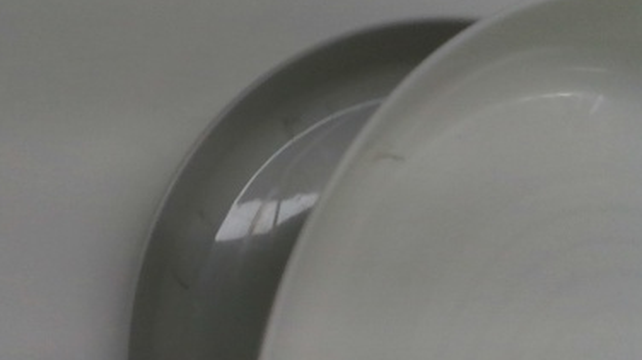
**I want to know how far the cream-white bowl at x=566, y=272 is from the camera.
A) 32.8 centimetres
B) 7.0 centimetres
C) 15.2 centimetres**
C)

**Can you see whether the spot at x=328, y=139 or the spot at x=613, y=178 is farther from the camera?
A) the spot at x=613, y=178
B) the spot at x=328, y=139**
B)

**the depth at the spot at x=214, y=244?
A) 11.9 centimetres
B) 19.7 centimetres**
B)

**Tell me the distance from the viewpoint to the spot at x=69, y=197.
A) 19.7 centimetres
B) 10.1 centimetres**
A)

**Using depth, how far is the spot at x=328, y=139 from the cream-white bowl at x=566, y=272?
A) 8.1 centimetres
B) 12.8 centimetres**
A)

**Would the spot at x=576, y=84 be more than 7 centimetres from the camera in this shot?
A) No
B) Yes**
B)

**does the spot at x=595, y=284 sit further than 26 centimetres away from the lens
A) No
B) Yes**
A)

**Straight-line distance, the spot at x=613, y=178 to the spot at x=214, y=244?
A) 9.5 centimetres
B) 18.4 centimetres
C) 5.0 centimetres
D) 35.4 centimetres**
A)

